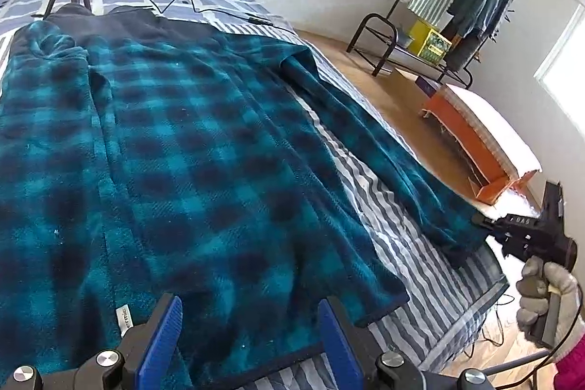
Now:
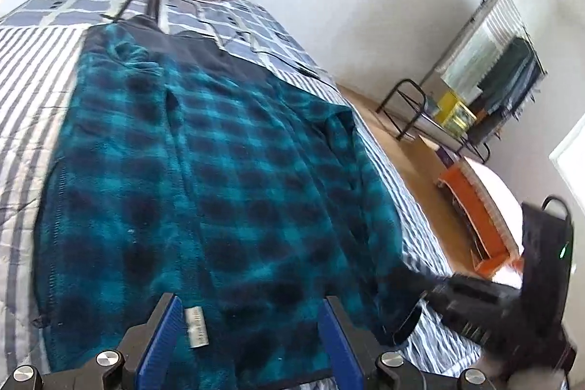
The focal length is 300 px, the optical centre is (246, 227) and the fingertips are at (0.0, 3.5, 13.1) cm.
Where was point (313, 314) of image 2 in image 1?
[280, 286]
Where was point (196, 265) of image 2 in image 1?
[123, 256]
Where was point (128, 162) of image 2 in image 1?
[52, 158]
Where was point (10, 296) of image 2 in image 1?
out of view
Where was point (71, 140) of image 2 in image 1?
out of view
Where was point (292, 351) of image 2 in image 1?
[259, 334]
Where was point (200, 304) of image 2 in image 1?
[129, 302]
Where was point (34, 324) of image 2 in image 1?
out of view
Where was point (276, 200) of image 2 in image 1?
[225, 159]
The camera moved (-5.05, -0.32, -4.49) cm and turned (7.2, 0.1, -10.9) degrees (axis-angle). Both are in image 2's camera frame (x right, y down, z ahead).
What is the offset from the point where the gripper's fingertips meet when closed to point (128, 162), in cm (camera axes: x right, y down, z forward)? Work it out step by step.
Match in image 1: (52, 158)
Lens distortion: too large to triangulate
Depth by eye ~ 28.6 cm
Right of the camera ~ -12.1 cm
Down from the camera ~ -6.6 cm
Offset = (right, down, depth) - fingertips = (-12.1, -6.6, 28.6) - (0.0, 3.5, 13.1) = (-12.1, -10.1, 15.5) cm
Would the fingertips close on that exact spot? no
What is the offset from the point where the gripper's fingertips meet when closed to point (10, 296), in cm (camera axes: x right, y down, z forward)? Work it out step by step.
Match in image 1: out of view, so can't triangulate
Depth by eye ~ 18.7 cm
Right of the camera ~ -19.7 cm
Down from the camera ~ 5.8 cm
Offset = (right, down, depth) - fingertips = (-19.7, 5.8, 18.7) - (0.0, 3.5, 13.1) = (-19.7, 2.3, 5.6) cm
Would the fingertips close on that exact spot? no
